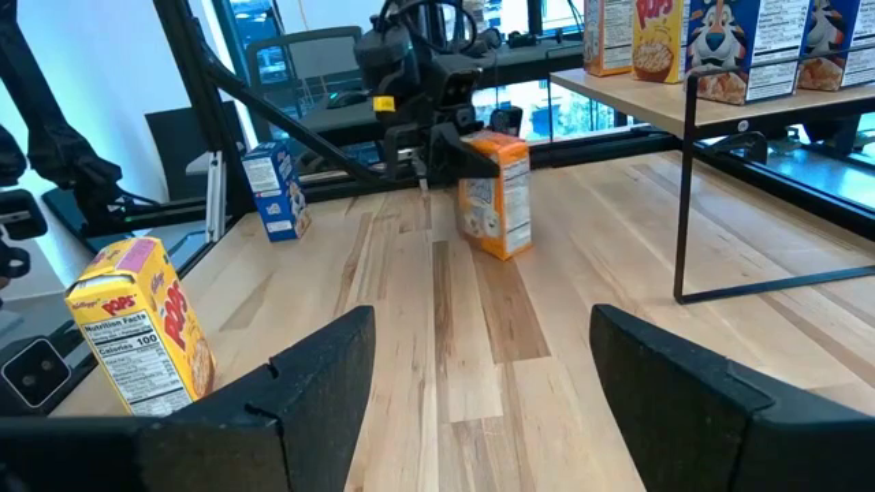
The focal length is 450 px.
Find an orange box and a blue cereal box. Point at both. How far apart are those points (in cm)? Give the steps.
Orange box: pixel (596, 59), depth: about 56.5 cm
Blue cereal box: pixel (271, 175), depth: about 57.0 cm
Gap across the image: about 44.3 cm
Depth gap = 57.0 - 56.5 = 0.5 cm
Straight-line distance = sqrt(gap across the image^2 + depth gap^2) = sqrt(44.3^2 + 0.5^2) = 44.3 cm
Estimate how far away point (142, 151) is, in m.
3.337
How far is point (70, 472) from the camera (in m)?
0.037
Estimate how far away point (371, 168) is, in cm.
73.9
